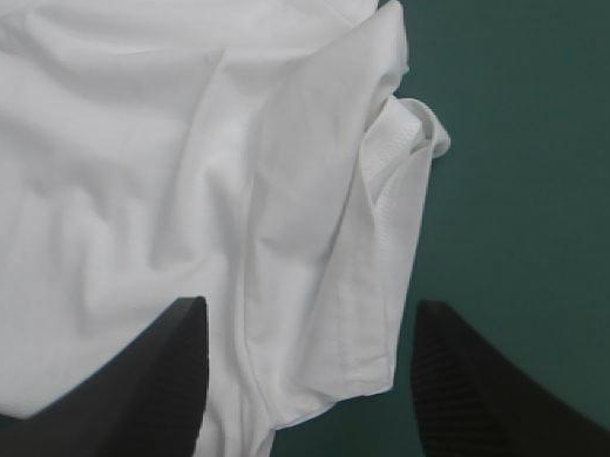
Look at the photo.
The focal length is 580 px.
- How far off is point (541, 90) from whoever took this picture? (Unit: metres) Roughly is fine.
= 0.30
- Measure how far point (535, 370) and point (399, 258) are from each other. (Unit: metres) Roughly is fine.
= 0.09
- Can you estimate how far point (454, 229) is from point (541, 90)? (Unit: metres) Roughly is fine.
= 0.09
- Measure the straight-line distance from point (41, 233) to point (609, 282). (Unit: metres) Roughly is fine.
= 0.30
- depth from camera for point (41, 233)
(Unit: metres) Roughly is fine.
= 0.32
